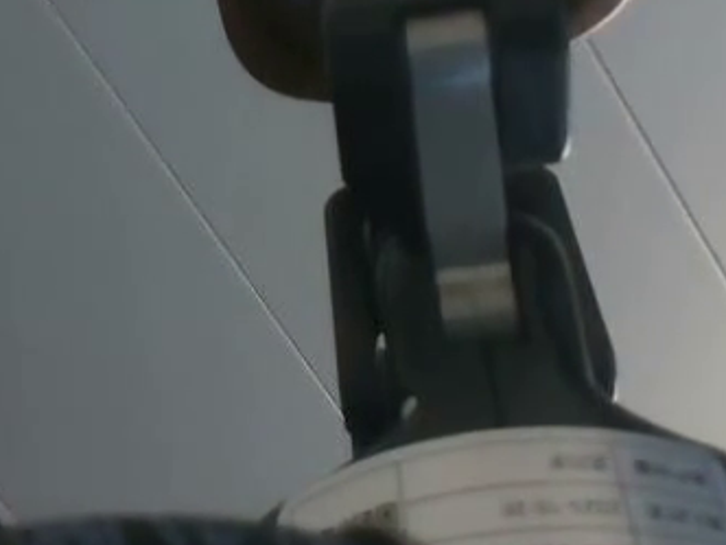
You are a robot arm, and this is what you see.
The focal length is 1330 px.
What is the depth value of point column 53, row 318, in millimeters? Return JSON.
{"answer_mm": 1309}
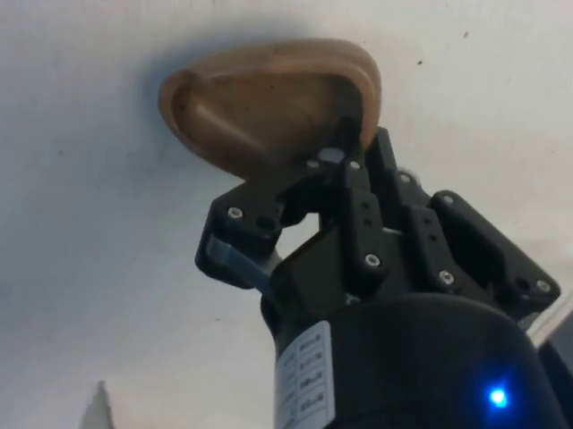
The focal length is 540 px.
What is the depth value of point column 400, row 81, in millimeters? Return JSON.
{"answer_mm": 299}
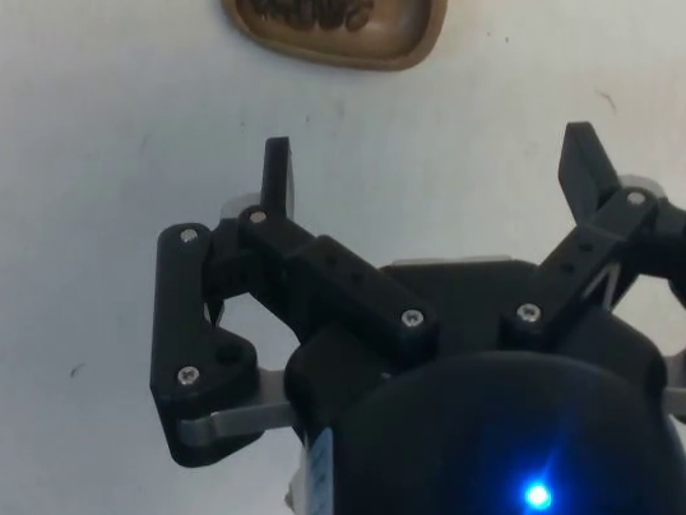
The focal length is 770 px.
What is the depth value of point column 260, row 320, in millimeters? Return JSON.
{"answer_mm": 471}
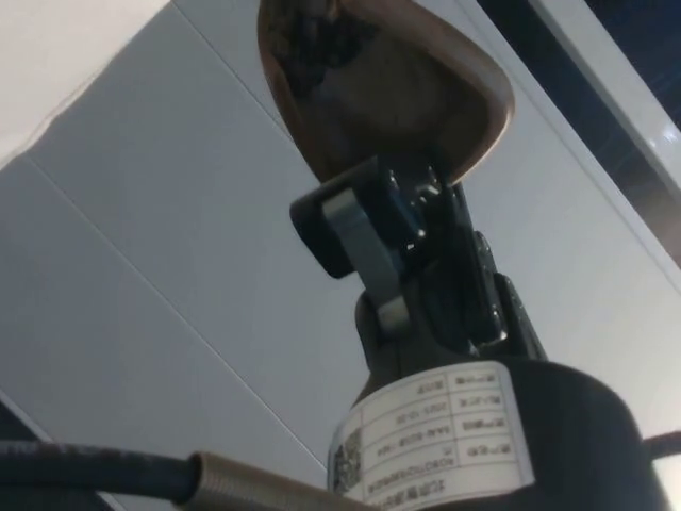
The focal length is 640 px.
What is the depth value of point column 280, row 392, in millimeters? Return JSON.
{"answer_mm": 1285}
